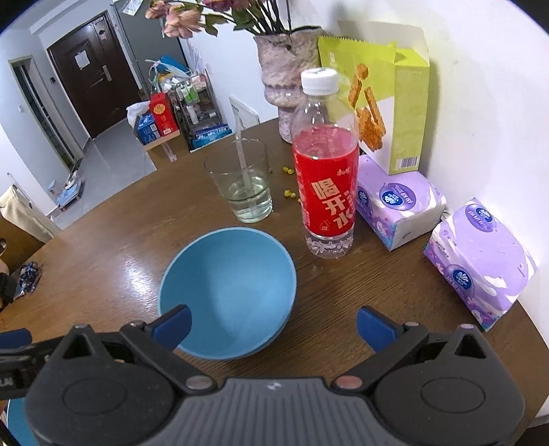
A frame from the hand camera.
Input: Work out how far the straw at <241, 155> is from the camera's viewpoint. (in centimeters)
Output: Maybe 36.4 cm.
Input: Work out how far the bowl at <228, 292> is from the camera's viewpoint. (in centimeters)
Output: Maybe 32.6 cm.
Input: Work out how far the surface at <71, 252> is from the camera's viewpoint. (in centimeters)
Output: Maybe 46.9 cm.
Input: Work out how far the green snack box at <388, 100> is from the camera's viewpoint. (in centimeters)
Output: Maybe 24.2 cm.
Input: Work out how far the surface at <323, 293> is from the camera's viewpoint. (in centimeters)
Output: Maybe 31.3 cm.
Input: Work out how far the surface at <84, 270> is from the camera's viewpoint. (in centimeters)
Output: Maybe 42.2 cm.
